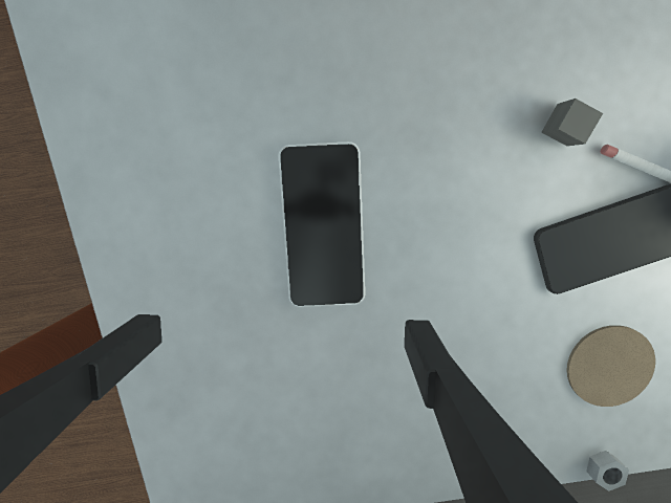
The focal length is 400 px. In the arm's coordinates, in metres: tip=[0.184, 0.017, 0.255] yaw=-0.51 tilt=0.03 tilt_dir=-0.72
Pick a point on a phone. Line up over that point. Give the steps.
Phone: at (323, 223)
Going straight down, the gripper lands at: (311, 237)
Gap right in the picture ≈ 0.012 m
Gap up in the picture ≈ 0.014 m
Picture right, in the arm's axes = (cos(yaw), sin(yaw)) = (cos(-0.51), sin(-0.51)) = (0.873, -0.488)
Picture up, in the arm's axes = (-sin(yaw), cos(yaw)) = (0.488, 0.873)
Move = gap right × picture right + gap up × picture up = 0.012 × (0.873, -0.488) + 0.014 × (0.488, 0.873) = (0.017, 0.006) m
New position = tip + move = (0.184, 0.017) + (0.017, 0.006) = (0.201, 0.023) m
Distance to move = √(0.017² + 0.006²) = 0.018 m
Already lined up (within 0.02 m)? 0.018 < 0.02, so yes
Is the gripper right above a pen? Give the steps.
Pen: at (636, 162)
Going straight down, the gripper lands at: (311, 237)
Gap right in the picture ≈ 0.302 m
Gap up in the picture ≈ 0.075 m
Picture right, in the arm's axes = (cos(yaw), sin(yaw)) = (cos(-0.51), sin(-0.51)) = (0.873, -0.488)
Picture up, in the arm's axes = (-sin(yaw), cos(yaw)) = (0.488, 0.873)
Move = gap right × picture right + gap up × picture up = 0.302 × (0.873, -0.488) + 0.075 × (0.488, 0.873) = (0.300, -0.082) m
New position = tip + move = (0.184, 0.017) + (0.300, -0.082) = (0.484, -0.065) m
Distance to move = √(0.300² + (-0.082)²) = 0.311 m
Lined up (within 0.02 m)? 0.311 ≥ 0.02, so no
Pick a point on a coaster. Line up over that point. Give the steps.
Coaster: at (611, 366)
Going straight down, the gripper lands at: (311, 237)
Gap right in the picture ≈ 0.313 m
Gap up in the picture ≈ -0.132 m
Picture right, in the arm's axes = (cos(yaw), sin(yaw)) = (cos(-0.51), sin(-0.51)) = (0.873, -0.488)
Picture up, in the arm's axes = (-sin(yaw), cos(yaw)) = (0.488, 0.873)
Move = gap right × picture right + gap up × picture up = 0.313 × (0.873, -0.488) + (-0.132) × (0.488, 0.873) = (0.209, -0.268) m
New position = tip + move = (0.184, 0.017) + (0.209, -0.268) = (0.393, -0.251) m
Distance to move = √(0.209² + (-0.268)²) = 0.340 m
Already lined up (within 0.02 m)? 0.340 ≥ 0.02, so no
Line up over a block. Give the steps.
Block: at (571, 123)
Going straight down, the gripper lands at: (311, 237)
Gap right in the picture ≈ 0.226 m
Gap up in the picture ≈ 0.107 m
Picture right, in the arm's axes = (cos(yaw), sin(yaw)) = (cos(-0.51), sin(-0.51)) = (0.873, -0.488)
Picture up, in the arm's axes = (-sin(yaw), cos(yaw)) = (0.488, 0.873)
Move = gap right × picture right + gap up × picture up = 0.226 × (0.873, -0.488) + 0.107 × (0.488, 0.873) = (0.250, -0.017) m
New position = tip + move = (0.184, 0.017) + (0.250, -0.017) = (0.434, 0.000) m
Distance to move = √(0.250² + (-0.017)²) = 0.251 m
Already lined up (within 0.02 m)? 0.251 ≥ 0.02, so no
